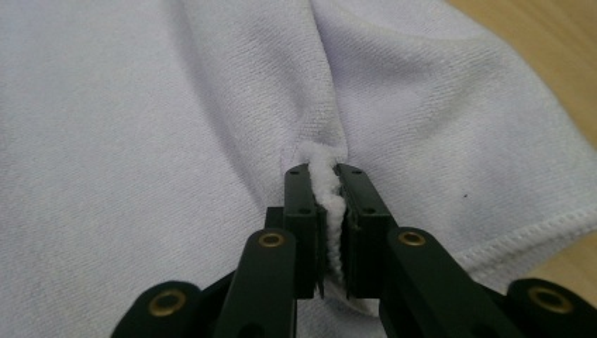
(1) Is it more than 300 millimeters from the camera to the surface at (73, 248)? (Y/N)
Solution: N
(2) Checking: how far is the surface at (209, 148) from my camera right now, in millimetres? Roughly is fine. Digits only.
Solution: 146
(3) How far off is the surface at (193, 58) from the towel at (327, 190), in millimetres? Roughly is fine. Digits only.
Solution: 114
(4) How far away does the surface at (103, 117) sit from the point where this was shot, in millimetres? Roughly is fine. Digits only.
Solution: 154
